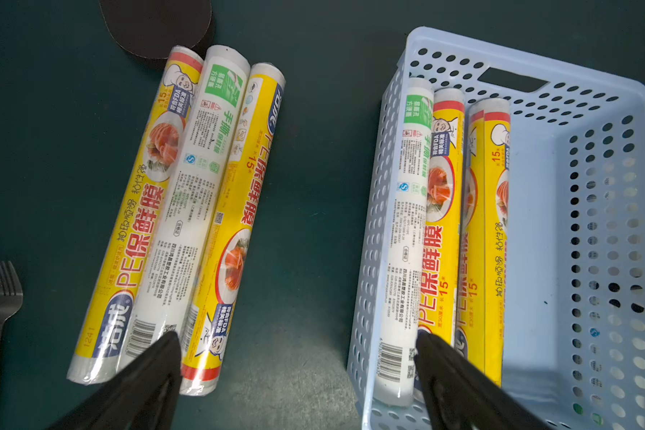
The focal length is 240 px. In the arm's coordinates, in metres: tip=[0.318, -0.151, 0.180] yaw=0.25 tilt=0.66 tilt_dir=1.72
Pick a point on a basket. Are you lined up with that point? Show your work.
Basket: at (578, 292)
Spot straight below the gripper: (289, 292)
Error right in the picture ~ 0.314 m
Error up in the picture ~ -0.002 m
Picture right, in the arm's axes = (cos(yaw), sin(yaw)) = (cos(0.25), sin(0.25)) = (0.969, 0.247)
Picture up, in the arm's axes = (-sin(yaw), cos(yaw)) = (-0.247, 0.969)
Move = error right * picture right + error up * picture up = 0.314 * (0.969, 0.247) + (-0.002) * (-0.247, 0.969) = (0.305, 0.076) m
Target = tip + move = (0.318, -0.151) + (0.305, 0.076) = (0.623, -0.075) m
Length of the move = sqrt(0.305**2 + 0.076**2) = 0.314 m
Lined up (within 0.02 m)? 0.314 >= 0.02, so no
